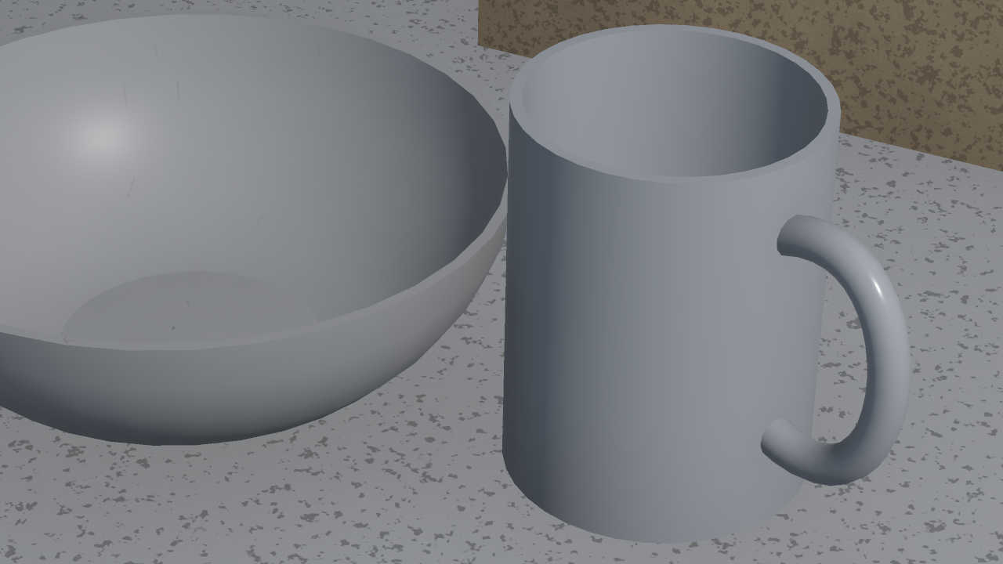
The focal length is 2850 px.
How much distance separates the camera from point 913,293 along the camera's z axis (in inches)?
30.97

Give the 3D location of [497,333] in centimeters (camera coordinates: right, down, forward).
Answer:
(-0.1, 1.4, 76.6)

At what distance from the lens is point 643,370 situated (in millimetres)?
663

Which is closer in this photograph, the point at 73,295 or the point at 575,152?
the point at 575,152

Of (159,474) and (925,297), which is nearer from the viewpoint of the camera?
(159,474)

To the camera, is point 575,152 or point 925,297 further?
point 925,297

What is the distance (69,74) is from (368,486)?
0.533 ft

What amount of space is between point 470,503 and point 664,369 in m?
0.069

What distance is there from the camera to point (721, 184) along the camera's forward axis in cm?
63.6

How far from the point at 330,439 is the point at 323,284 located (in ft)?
0.214

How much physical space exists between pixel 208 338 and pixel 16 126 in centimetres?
8.5

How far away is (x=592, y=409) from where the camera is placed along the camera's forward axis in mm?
673

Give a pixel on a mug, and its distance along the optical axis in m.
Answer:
(680, 285), 0.650 m

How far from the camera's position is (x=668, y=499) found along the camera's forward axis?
68.2 centimetres

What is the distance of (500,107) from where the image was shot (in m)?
0.872

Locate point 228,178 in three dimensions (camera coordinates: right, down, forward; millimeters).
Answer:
(-76, -29, 799)

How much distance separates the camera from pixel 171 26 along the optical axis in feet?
2.609

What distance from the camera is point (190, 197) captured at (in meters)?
0.797
